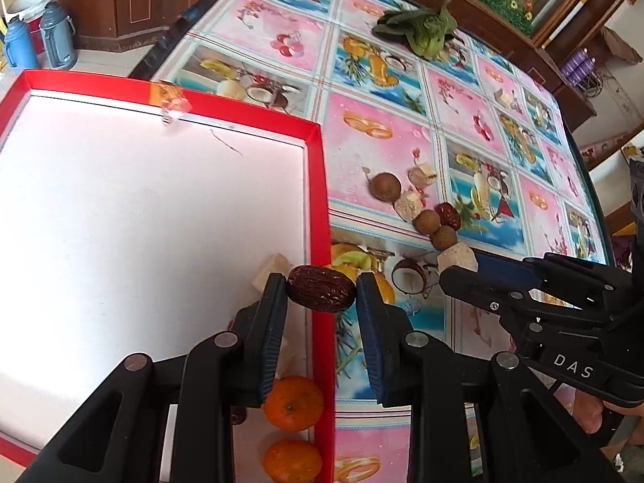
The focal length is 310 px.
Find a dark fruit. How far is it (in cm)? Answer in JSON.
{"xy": [314, 288], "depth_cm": 11.3}
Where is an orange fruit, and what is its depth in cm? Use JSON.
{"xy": [295, 402], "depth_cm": 13.2}
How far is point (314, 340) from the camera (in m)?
0.174
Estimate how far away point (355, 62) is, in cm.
34.6
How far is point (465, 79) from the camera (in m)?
0.448
